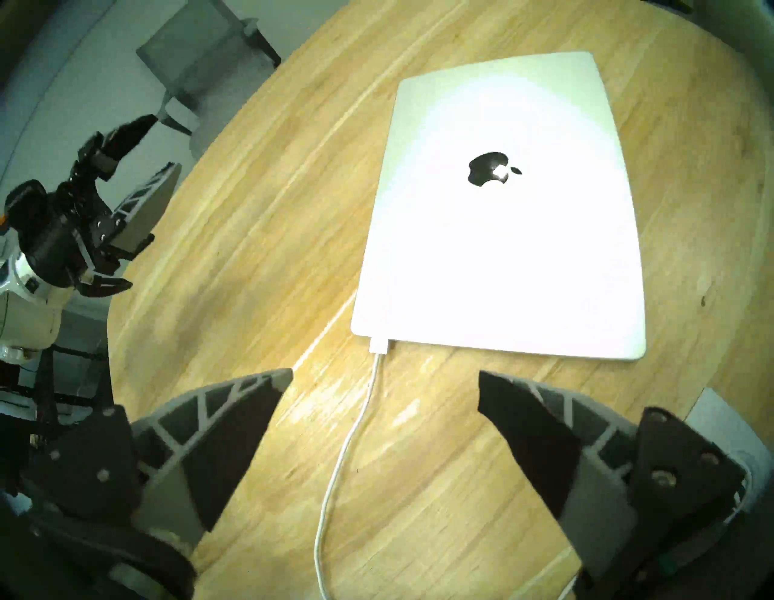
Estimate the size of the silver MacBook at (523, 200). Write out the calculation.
Real size ≈ 22.0 cm
Endpoints: (377, 191), (633, 207)
Apparent size = √((633 - 377)² + (207 - 191)²) = 256 px
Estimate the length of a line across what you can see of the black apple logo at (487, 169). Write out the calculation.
Real size ≈ 3.2 cm
Endpoints: (470, 169), (507, 169)
Apparent size = 507 - 470 = 37 px
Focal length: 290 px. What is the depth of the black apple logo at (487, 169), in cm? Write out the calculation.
Distance from the camera = focal length × real size / apparent size = 290 × 3.2 / 37 = 25.1 cm
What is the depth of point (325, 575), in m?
0.214
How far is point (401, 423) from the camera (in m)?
0.232
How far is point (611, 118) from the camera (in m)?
0.216
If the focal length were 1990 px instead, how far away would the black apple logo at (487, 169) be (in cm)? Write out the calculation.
Distance from the camera = focal length × real size / apparent size = 1990 × 3.2 / 37 = 172.1 cm
